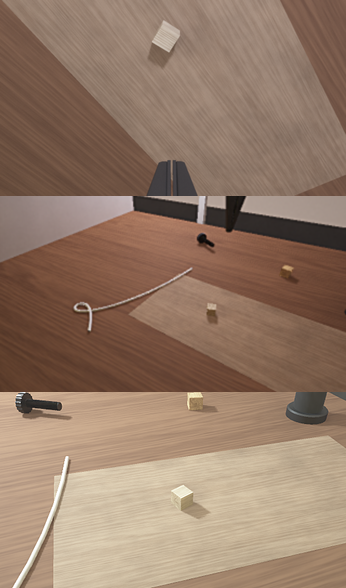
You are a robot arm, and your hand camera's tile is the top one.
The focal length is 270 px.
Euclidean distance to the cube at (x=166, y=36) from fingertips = 8.4 inches
